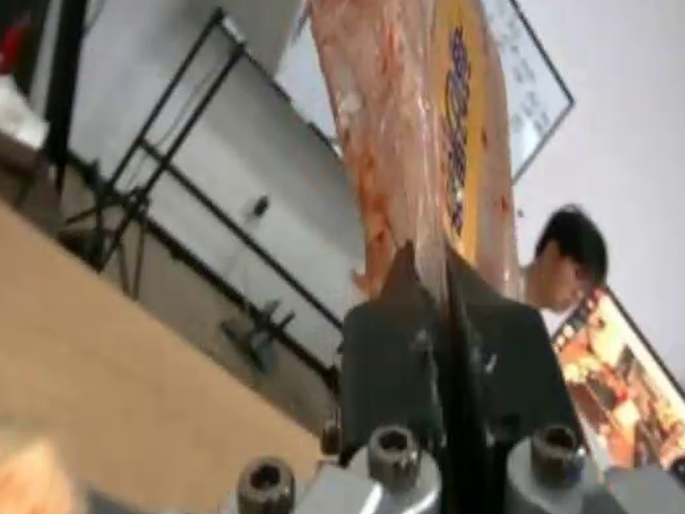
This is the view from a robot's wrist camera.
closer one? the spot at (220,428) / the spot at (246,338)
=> the spot at (220,428)
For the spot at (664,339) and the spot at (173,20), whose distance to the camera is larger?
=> the spot at (664,339)
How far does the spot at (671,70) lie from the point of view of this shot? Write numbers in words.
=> three hundred forty-one centimetres
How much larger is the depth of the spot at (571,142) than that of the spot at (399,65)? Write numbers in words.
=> three hundred twenty-nine centimetres
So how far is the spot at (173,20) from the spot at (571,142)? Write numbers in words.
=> two hundred eight centimetres
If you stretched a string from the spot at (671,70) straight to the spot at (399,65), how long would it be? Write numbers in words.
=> three hundred seventy-nine centimetres
